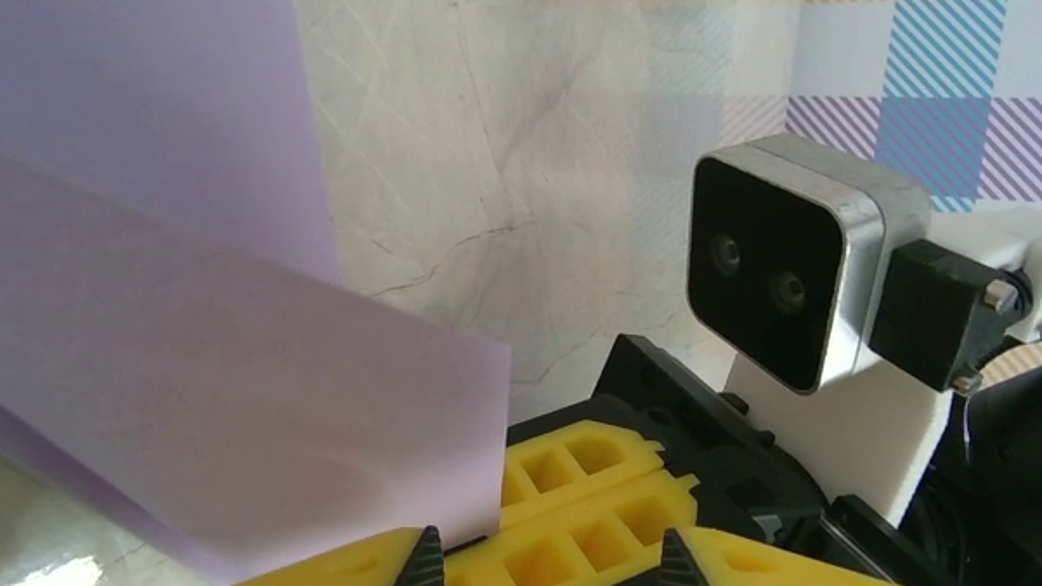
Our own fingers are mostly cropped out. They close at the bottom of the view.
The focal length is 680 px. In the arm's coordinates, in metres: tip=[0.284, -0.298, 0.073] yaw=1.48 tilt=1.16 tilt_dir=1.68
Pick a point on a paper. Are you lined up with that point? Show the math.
Paper: at (208, 408)
Spot straight below the gripper: (273, 486)
Error right in the picture ~ -0.008 m
Error up in the picture ~ 0.016 m
Picture right, in the arm's axes = (cos(yaw), sin(yaw)) = (cos(1.48), sin(1.48)) = (0.091, 0.996)
Picture up, in the arm's axes = (-sin(yaw), cos(yaw)) = (-0.996, 0.091)
Move = error right * picture right + error up * picture up = -0.008 * (0.091, 0.996) + 0.016 * (-0.996, 0.091) = (-0.017, -0.007) m
Goal = tip + move = (0.284, -0.298) + (-0.017, -0.007) = (0.267, -0.305) m
Distance to move = sqrt((-0.017)**2 + (-0.007)**2) = 0.018 m
Lined up (within 0.02 m)? 0.018 < 0.02, so yes
